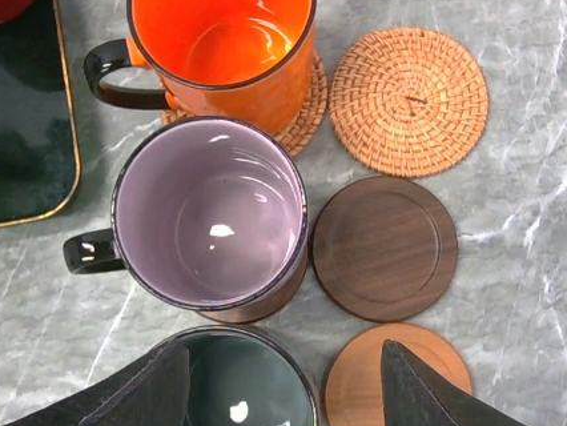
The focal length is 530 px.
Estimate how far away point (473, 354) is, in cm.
32.2
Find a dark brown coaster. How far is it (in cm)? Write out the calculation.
Position in the image: (385, 236)
Edges: (312, 249), (457, 249)
Size in the image = 457 - 312 = 145 px
True size: about 8.8 cm
Distance from the camera = focal length * true size / size in the image = 530 * 8.8 / 145 = 32.2 cm
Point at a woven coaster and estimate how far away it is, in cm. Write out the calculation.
Position in the image: (407, 89)
Edges: (330, 102), (487, 102)
Size in the image = 487 - 330 = 157 px
True size: about 9.8 cm
Distance from the camera = focal length * true size / size in the image = 530 * 9.8 / 157 = 33.1 cm
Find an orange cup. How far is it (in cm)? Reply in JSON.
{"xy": [225, 36], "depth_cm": 32.0}
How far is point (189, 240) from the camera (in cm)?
31.6
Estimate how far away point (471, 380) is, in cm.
32.1
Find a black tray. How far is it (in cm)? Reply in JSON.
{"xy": [0, 77], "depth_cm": 33.7}
